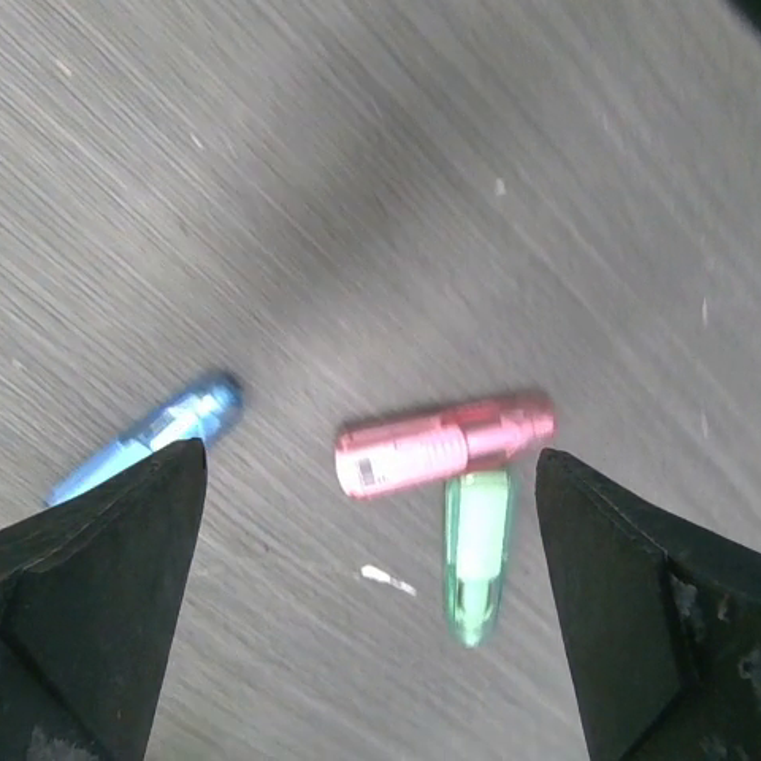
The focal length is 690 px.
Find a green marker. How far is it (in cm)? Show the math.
Pixel: (474, 547)
Edges: (444, 557), (506, 557)
Span in pixels = 506 - 444 = 62 px
Real span ≈ 2.5 cm
Distance from the camera = focal length * real span / span in pixels = 690 * 2.5 / 62 = 27.8 cm
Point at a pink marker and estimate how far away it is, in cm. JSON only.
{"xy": [439, 444], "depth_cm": 25.6}
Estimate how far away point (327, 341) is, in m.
0.25
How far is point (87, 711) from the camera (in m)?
0.09
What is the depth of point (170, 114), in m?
0.22
